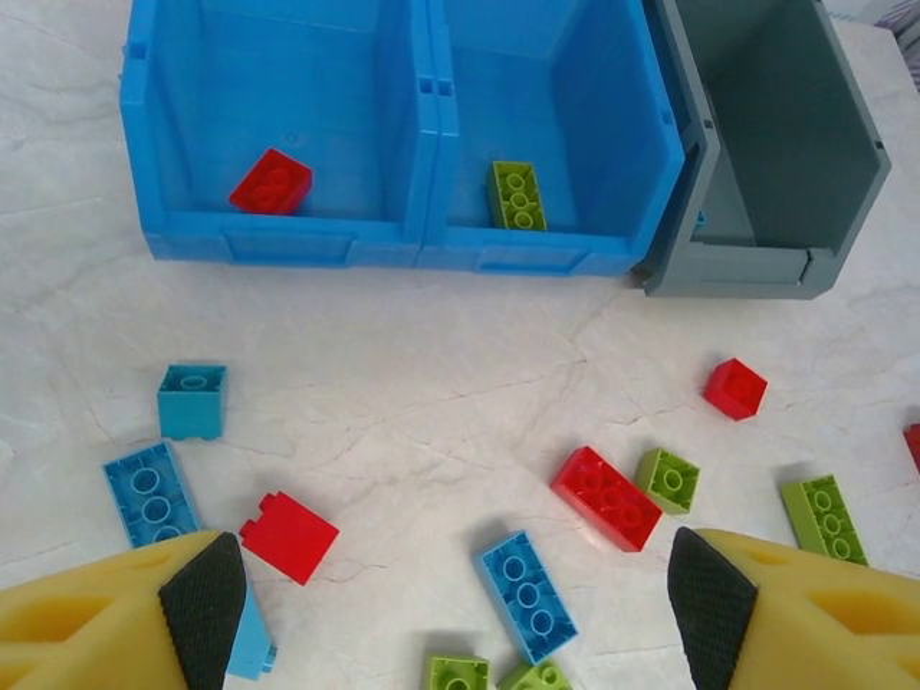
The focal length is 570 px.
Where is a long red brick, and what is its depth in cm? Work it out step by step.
Position in the image: (607, 498)
Edge pixels: (563, 462), (648, 535)
Size in the image = sqrt((648 - 563)^2 + (535 - 462)^2) = 112 px
Physical size ≈ 6.7 cm
Distance = focal length * physical size / size in the image = 570 * 6.7 / 112 = 34.1 cm
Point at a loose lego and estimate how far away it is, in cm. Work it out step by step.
Position in the image: (289, 536)
Edge pixels: (259, 516), (322, 559)
Size in the image = sqrt((322 - 259)^2 + (559 - 516)^2) = 76 px
Physical size ≈ 3.9 cm
Distance = focal length * physical size / size in the image = 570 * 3.9 / 76 = 29.2 cm
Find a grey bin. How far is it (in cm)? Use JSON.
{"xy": [741, 268], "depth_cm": 39.7}
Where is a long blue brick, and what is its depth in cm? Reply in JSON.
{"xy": [528, 595], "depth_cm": 31.9}
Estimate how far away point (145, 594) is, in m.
0.07
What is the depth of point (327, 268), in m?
0.37
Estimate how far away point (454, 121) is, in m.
0.30
